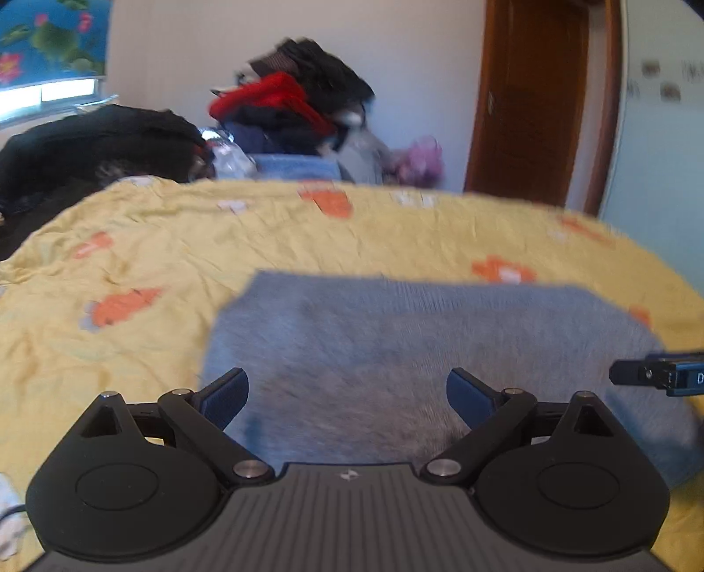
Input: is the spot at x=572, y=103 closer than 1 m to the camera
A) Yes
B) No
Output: B
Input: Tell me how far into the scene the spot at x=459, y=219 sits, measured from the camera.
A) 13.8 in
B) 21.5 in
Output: B
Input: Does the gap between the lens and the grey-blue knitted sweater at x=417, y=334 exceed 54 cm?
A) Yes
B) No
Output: B
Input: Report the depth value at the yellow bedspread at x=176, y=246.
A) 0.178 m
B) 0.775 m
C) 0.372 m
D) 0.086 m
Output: C
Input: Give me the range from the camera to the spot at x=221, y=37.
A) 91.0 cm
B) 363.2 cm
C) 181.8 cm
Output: C
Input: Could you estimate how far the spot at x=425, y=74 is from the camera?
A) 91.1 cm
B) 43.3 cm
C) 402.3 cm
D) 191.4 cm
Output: D
